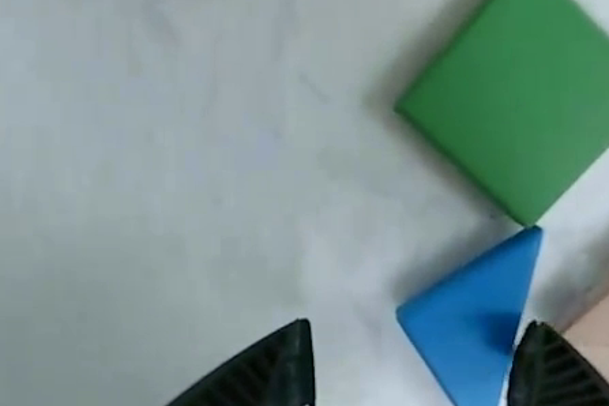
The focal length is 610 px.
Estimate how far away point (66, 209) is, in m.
0.128
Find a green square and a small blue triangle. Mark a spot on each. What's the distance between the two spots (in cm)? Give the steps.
Green square: pixel (527, 90), depth ≈ 11.8 cm
Small blue triangle: pixel (474, 333), depth ≈ 13.0 cm
Gap across the image ≈ 4.9 cm
Depth gap = 13.0 - 11.8 = 1.2 cm
Distance = √(gap across the image² + depth gap²) = √(4.9² + 1.2²) = 5.0 cm
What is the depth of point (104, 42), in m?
0.121
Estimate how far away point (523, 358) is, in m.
0.118
